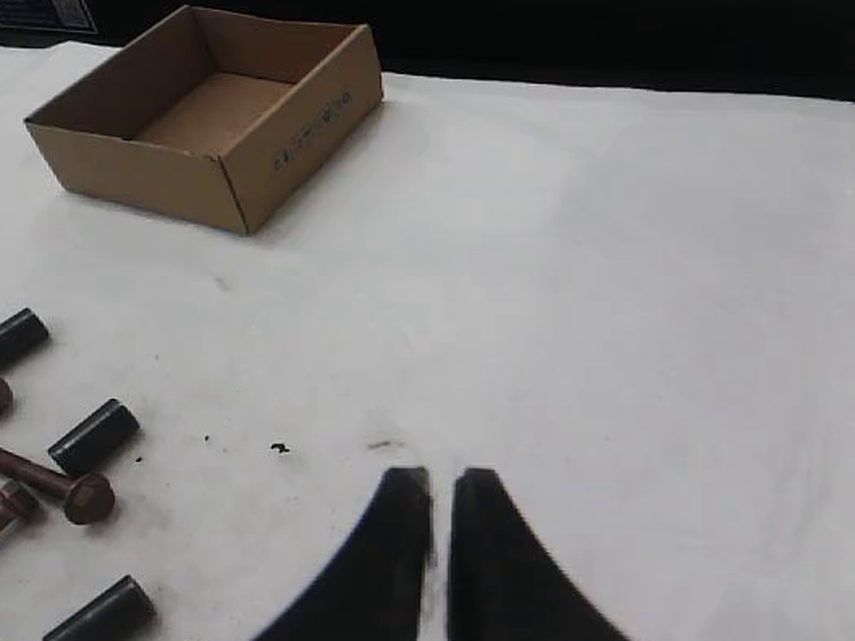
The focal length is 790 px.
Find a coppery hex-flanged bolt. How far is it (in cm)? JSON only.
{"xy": [86, 498], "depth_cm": 31.7}
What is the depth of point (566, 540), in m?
0.294
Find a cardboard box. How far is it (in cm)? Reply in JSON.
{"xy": [223, 107], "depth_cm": 55.2}
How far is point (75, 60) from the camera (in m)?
0.642
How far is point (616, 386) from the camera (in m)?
0.340
